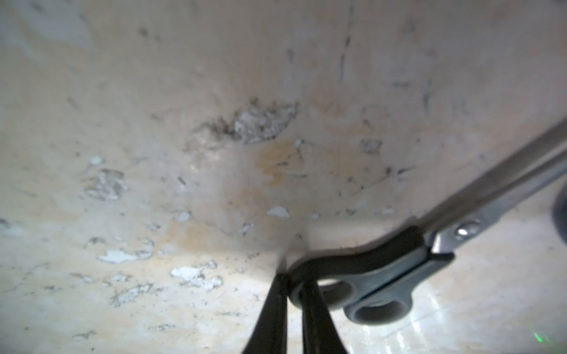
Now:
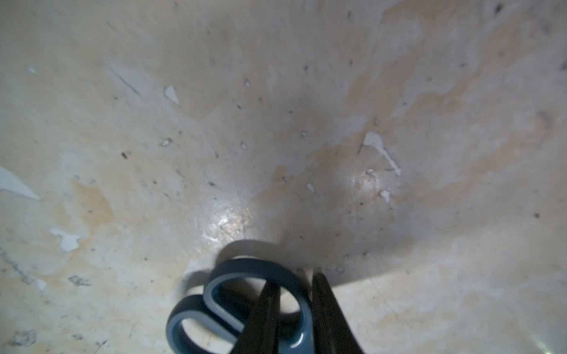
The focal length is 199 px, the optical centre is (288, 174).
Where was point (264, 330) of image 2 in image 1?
on the gripper
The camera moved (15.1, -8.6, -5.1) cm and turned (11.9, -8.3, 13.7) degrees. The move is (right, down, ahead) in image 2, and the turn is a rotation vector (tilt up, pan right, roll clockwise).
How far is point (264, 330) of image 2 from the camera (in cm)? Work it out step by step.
In image 1: it moves with the camera, so can't triangulate
Depth ~ 6.7 cm
